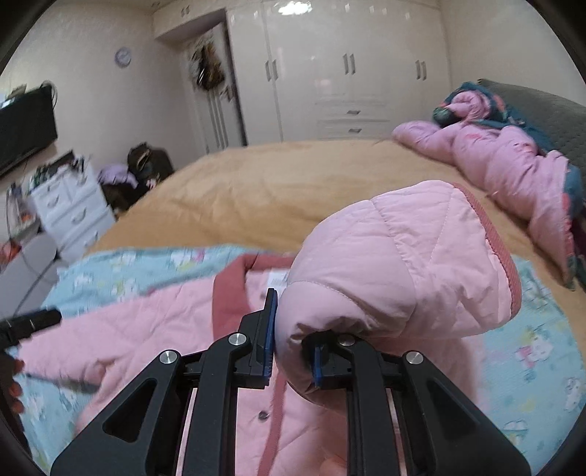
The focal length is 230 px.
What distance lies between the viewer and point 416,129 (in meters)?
1.02

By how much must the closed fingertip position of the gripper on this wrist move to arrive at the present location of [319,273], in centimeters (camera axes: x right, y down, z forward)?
(1.0, -2.3, -4.0)

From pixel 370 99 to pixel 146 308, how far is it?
8.197ft

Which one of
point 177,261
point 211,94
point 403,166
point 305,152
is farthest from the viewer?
point 211,94

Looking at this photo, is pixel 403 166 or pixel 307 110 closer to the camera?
pixel 403 166

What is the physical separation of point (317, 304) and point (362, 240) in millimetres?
39

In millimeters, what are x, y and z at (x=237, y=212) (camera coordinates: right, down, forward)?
(-157, -83, 645)

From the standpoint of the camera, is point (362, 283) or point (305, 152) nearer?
point (362, 283)

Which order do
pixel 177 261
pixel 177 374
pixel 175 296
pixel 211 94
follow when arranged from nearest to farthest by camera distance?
pixel 177 374
pixel 175 296
pixel 177 261
pixel 211 94

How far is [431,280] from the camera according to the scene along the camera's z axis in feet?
0.27

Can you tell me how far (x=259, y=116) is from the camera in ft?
7.10

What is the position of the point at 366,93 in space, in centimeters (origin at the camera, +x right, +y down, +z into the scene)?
(78.3, -153.4, 187.3)

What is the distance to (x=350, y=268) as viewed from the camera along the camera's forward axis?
86 millimetres

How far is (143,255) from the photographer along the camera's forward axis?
0.52 metres

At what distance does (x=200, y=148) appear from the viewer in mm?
2993

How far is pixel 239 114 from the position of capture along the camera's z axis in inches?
93.52

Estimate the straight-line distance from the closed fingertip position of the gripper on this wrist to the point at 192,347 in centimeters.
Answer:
24.2

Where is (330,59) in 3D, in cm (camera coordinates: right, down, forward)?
(39.6, -183.9, 170.4)

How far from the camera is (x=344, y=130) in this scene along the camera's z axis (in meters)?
2.16

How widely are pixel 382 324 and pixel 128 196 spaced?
1797mm

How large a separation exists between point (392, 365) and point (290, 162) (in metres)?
1.06

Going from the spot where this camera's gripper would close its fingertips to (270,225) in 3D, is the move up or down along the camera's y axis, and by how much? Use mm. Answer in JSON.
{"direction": "up", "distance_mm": 74}

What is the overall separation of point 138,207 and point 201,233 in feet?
1.73

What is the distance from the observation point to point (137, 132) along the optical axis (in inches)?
70.33

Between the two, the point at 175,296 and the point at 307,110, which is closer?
the point at 175,296

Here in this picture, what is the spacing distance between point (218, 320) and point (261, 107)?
2384 mm

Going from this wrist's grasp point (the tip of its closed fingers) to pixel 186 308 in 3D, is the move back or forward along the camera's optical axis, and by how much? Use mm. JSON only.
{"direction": "forward", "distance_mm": 200}
